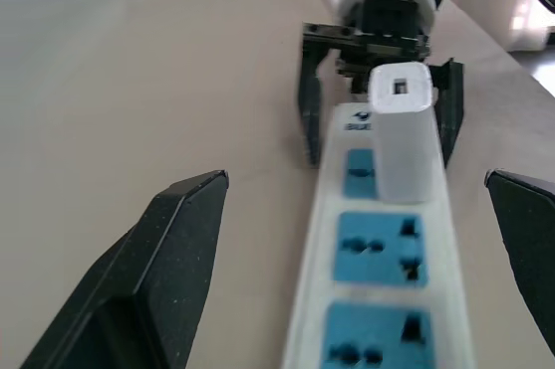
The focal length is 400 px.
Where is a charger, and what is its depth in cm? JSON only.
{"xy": [405, 138], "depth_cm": 14.9}
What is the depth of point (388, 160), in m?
0.155
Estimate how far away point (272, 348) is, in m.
0.164
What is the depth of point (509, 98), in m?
0.286
